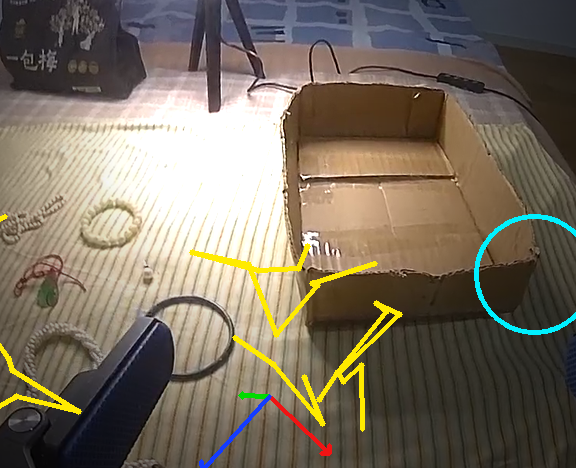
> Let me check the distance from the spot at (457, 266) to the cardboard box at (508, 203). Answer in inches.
2.6 in.
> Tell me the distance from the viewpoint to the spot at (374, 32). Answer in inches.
32.9 in.
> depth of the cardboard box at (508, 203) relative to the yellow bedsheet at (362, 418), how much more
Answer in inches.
2.7 in.
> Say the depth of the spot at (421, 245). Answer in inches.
15.1 in.
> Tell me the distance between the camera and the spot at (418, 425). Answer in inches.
10.8 in.
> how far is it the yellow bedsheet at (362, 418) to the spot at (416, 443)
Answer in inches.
1.5 in.
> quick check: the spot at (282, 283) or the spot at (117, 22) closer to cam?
The spot at (282, 283).
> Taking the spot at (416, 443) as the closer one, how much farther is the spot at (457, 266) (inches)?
3.7 in.
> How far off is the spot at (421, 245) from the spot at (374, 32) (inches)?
23.7 in.
